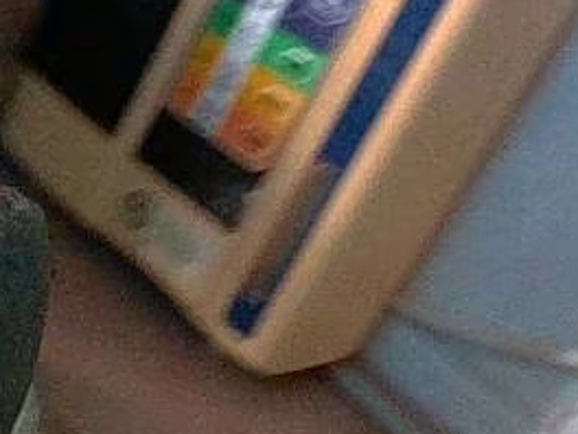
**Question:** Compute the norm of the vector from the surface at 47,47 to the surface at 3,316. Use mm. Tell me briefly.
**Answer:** I get 408mm.

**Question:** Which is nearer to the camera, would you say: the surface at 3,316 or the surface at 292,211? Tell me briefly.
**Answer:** The surface at 3,316 is closer to the camera.

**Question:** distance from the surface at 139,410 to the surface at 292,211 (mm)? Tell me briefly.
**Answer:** About 107mm.

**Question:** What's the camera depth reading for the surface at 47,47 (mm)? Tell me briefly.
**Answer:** Roughly 468mm from the viewpoint.

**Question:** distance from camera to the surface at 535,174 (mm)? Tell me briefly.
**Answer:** Around 505mm.

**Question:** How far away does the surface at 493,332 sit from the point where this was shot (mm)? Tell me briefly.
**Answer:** 506mm.

